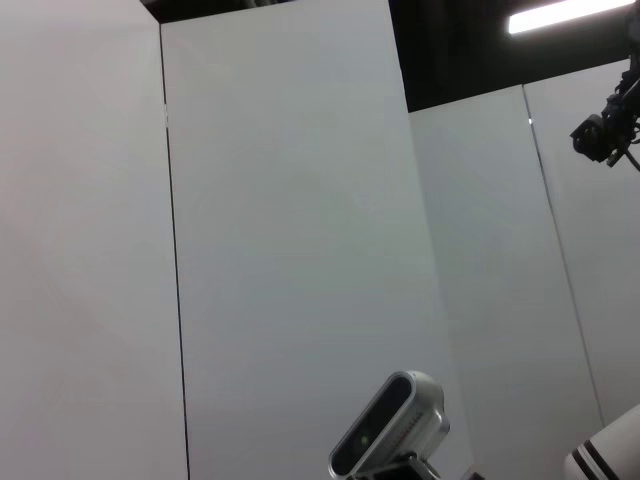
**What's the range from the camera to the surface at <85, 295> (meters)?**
0.693 meters.

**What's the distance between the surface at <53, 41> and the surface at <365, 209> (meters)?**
0.474 meters

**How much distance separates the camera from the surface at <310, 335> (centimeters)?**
87.5 centimeters.

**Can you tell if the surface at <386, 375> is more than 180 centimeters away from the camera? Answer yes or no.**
No

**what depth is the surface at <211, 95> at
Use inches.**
It's 39.8 inches away.

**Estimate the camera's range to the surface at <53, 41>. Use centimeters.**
Around 73.8 centimeters.

